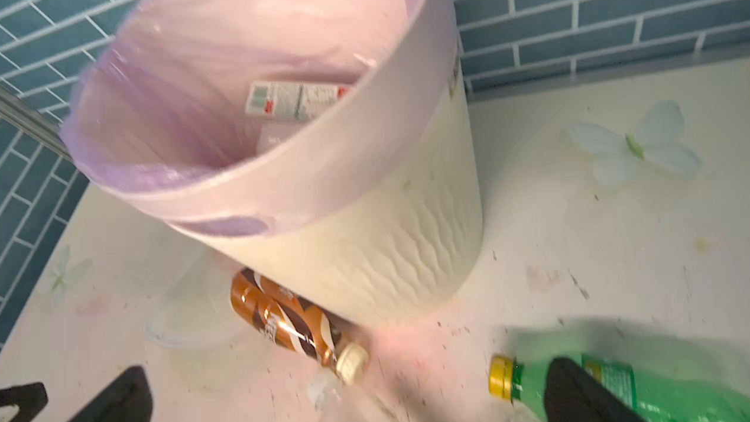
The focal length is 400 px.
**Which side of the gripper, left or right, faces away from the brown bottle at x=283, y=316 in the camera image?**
Right

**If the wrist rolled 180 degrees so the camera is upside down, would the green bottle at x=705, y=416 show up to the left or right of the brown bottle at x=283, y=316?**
Left

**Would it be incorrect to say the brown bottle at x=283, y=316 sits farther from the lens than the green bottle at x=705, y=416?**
No

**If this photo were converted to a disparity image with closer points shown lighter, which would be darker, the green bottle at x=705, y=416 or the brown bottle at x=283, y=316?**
The brown bottle

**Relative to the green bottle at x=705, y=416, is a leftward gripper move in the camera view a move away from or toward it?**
Away from

